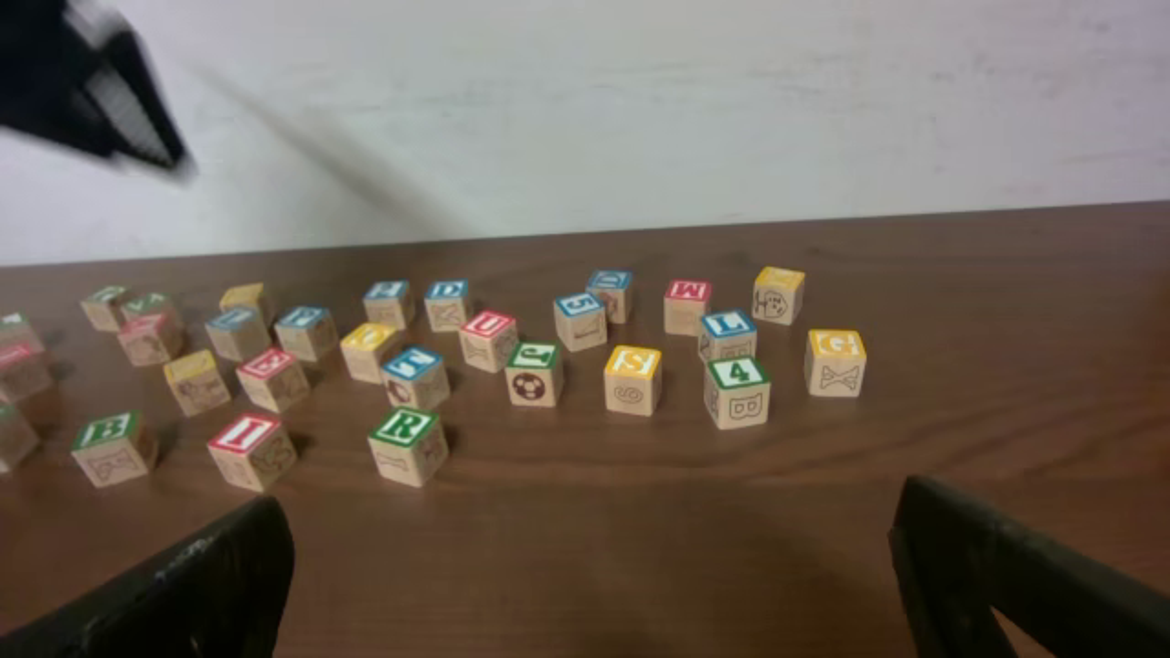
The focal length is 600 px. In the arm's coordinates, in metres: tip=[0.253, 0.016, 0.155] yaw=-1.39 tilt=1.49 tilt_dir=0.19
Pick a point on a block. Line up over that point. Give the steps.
Block: at (253, 450)
Going straight down, the gripper lands: below the picture
Gap right in the picture ~ -0.194 m
Gap up in the picture ~ 0.184 m
Picture right, in the arm's axes = (cos(yaw), sin(yaw)) = (cos(-1.39), sin(-1.39)) = (0.180, -0.984)
Picture up, in the arm's axes = (-sin(yaw), cos(yaw)) = (0.984, 0.180)
Move = gap right * picture right + gap up * picture up = -0.194 * (0.180, -0.984) + 0.184 * (0.984, 0.180) = (0.146, 0.224) m
New position = tip + move = (0.253, 0.016) + (0.146, 0.224) = (0.399, 0.240) m
Length of the move = sqrt(0.146**2 + 0.224**2) = 0.267 m
Already lined up (within 0.02 m)? 0.267 >= 0.02, so no
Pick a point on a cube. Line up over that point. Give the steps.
Cube: at (737, 384)
Going straight down, the gripper lands: below the picture
Gap right in the picture ~ 0.079 m
Gap up in the picture ~ 0.213 m
Picture right, in the arm's axes = (cos(yaw), sin(yaw)) = (cos(-1.39), sin(-1.39)) = (0.180, -0.984)
Picture up, in the arm's axes = (-sin(yaw), cos(yaw)) = (0.984, 0.180)
Move = gap right * picture right + gap up * picture up = 0.079 * (0.180, -0.984) + 0.213 * (0.984, 0.180) = (0.224, -0.039) m
New position = tip + move = (0.253, 0.016) + (0.224, -0.039) = (0.477, -0.023) m
Length of the move = sqrt(0.224**2 + (-0.039)**2) = 0.227 m
Already lined up (within 0.02 m)? 0.227 >= 0.02, so no
